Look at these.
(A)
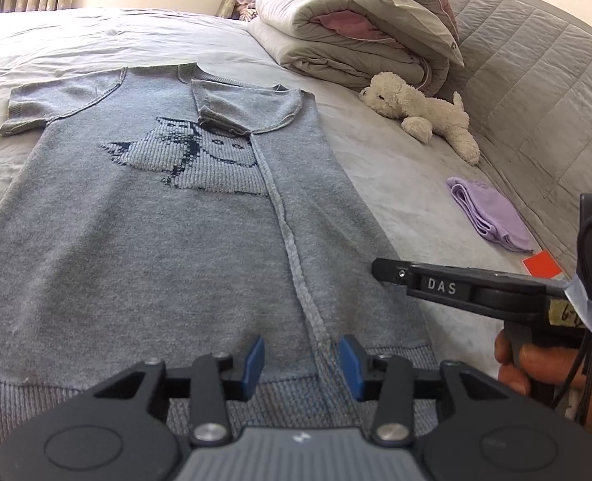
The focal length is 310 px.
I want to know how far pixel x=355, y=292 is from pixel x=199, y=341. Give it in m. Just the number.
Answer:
0.12
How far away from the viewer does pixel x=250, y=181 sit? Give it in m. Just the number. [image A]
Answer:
0.28
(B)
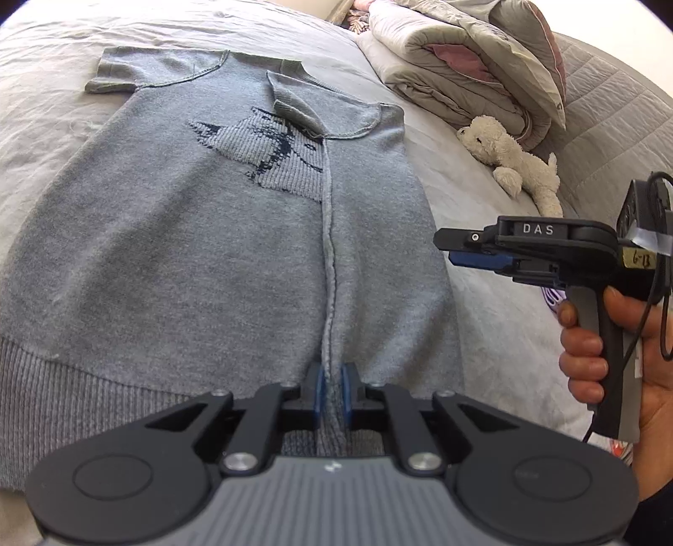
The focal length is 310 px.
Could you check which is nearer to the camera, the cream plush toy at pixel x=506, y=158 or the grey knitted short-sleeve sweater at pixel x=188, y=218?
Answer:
grey knitted short-sleeve sweater
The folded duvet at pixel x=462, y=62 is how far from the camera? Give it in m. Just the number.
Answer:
0.56
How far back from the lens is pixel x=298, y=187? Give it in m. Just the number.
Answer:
0.24
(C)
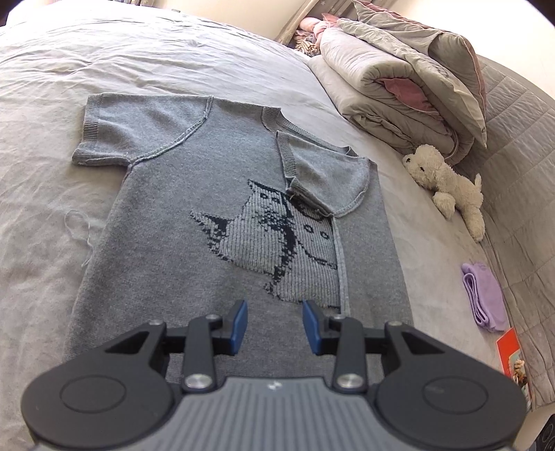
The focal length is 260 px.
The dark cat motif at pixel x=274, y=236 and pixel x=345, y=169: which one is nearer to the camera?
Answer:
dark cat motif at pixel x=274, y=236
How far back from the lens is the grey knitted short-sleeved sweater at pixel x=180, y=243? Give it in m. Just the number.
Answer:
0.20
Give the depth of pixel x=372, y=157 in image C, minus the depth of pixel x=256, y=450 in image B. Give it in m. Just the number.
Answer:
0.47
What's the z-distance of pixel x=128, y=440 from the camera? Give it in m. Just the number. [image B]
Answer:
0.06
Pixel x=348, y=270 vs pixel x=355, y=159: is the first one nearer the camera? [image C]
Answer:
Yep.
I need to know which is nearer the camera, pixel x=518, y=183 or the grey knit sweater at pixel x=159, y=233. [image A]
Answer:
grey knit sweater at pixel x=159, y=233
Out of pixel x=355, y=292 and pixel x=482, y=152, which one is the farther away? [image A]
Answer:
pixel x=482, y=152
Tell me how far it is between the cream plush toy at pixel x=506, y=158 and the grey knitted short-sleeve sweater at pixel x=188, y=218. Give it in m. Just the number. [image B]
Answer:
0.67
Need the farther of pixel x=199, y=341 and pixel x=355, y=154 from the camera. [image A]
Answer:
pixel x=355, y=154
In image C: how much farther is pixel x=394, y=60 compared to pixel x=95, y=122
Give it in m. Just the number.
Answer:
0.31
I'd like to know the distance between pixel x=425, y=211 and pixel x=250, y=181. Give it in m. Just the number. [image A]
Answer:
0.26
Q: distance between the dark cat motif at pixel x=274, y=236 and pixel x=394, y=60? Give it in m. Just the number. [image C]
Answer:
0.66
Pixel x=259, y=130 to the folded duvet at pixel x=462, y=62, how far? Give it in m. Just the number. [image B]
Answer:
0.63
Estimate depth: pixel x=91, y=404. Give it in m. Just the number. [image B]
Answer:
0.10
